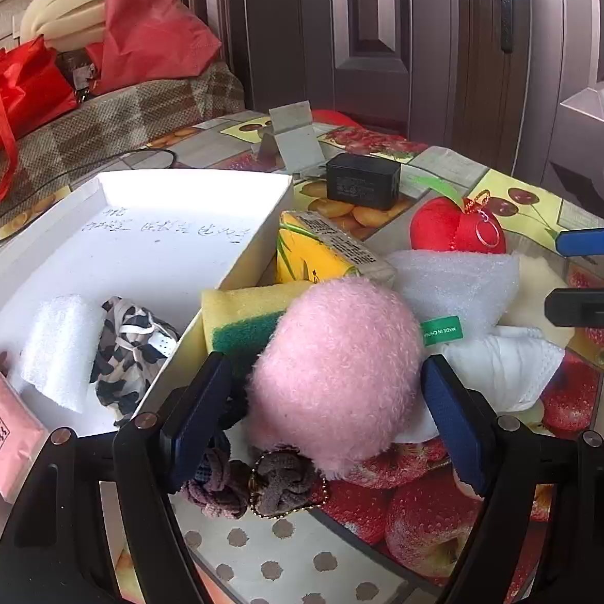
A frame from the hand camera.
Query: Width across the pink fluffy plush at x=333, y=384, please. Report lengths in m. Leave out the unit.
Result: 0.055
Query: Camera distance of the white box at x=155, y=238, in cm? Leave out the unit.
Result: 24.9
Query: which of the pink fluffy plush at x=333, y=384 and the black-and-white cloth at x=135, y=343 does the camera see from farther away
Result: black-and-white cloth
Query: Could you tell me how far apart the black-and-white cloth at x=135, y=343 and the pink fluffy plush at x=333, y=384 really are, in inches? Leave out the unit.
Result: 3.8
